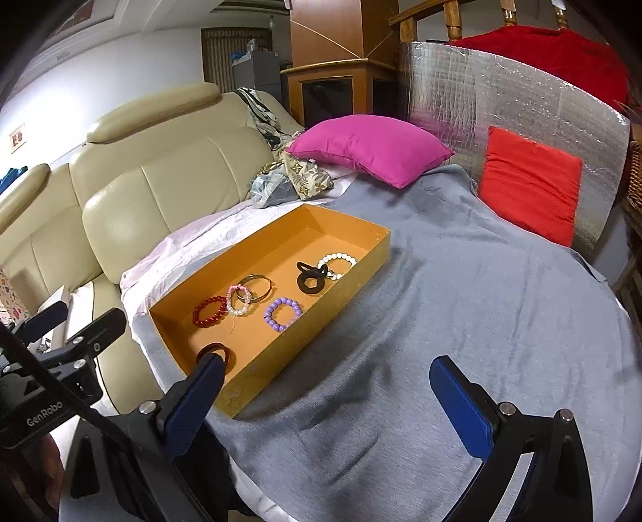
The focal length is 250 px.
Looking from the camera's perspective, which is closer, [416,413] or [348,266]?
[416,413]

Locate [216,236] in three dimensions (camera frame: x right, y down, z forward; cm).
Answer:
(-25.3, -10.9, 53.5)

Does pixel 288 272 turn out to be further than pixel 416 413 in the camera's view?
Yes

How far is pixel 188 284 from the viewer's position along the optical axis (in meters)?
0.35

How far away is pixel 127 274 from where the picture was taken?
18.95 inches

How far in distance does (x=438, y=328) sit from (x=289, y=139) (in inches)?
32.10

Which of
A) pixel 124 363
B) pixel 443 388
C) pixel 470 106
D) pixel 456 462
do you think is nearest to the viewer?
pixel 443 388

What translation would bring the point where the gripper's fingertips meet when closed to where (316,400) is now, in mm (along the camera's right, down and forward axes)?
(-10, 96, 127)

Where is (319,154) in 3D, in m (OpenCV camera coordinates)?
(-0.014, -0.353, 0.615)

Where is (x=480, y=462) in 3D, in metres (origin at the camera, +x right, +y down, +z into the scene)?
(0.170, 0.196, 0.176)

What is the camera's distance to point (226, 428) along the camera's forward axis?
236 mm

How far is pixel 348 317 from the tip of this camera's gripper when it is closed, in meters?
0.22

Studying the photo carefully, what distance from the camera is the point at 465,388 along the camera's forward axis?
0.255 ft

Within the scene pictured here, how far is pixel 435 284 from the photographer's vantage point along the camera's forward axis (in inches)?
15.13

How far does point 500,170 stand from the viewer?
0.64m

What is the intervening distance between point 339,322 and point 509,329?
10.58 inches

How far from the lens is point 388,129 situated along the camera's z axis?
561 mm

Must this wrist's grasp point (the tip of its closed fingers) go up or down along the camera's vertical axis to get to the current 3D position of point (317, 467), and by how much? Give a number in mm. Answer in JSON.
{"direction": "down", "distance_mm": 155}

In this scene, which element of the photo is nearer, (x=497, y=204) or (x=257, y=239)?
(x=257, y=239)

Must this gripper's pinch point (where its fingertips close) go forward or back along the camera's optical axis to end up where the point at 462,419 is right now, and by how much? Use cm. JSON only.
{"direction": "back", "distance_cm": 5.6}

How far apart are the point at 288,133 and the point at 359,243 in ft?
2.22

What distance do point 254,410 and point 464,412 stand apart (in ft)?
0.81

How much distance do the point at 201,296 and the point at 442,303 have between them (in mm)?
392

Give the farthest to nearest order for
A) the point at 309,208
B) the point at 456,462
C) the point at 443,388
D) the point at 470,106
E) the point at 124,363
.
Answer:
the point at 470,106 > the point at 309,208 > the point at 124,363 > the point at 456,462 > the point at 443,388

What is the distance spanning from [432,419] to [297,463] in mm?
156

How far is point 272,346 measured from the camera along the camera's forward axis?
0.26 meters

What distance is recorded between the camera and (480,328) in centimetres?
31.1
